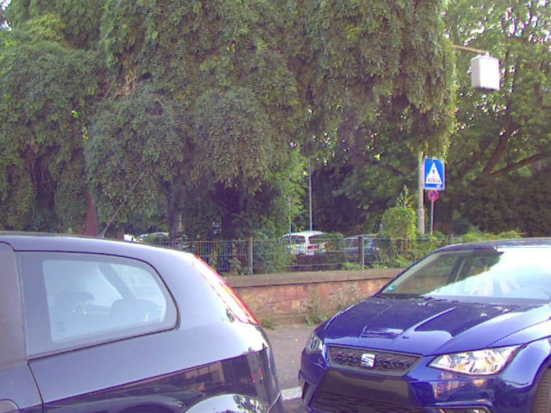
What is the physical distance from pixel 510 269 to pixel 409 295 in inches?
88.1

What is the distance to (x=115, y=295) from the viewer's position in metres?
3.76

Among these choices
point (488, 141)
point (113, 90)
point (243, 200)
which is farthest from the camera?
point (488, 141)

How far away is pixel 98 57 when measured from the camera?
985 cm

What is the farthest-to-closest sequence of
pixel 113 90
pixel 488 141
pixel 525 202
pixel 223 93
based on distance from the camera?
pixel 488 141 > pixel 525 202 > pixel 113 90 > pixel 223 93

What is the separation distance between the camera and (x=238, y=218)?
1148 cm

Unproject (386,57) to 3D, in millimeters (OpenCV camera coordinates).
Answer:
(1422, -1921, 9411)

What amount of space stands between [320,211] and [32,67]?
3251cm

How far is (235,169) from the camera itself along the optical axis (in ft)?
30.8

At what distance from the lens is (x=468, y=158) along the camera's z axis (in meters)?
39.0

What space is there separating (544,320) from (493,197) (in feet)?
92.0

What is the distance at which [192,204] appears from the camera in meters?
11.8

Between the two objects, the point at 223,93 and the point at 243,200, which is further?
the point at 243,200

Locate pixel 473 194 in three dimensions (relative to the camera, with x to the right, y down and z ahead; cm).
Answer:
(851, -51, 3200)

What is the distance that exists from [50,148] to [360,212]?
1376 inches

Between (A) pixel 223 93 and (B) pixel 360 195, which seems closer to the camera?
(A) pixel 223 93

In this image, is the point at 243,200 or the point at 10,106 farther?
the point at 243,200

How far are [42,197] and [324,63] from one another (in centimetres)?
509

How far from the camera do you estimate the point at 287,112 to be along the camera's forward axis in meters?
9.62

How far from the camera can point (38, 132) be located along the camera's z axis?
930 centimetres

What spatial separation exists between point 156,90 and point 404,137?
13.2 ft

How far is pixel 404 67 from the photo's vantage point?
9618 millimetres

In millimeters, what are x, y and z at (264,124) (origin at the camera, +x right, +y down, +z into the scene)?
(-177, -1072, 9165)
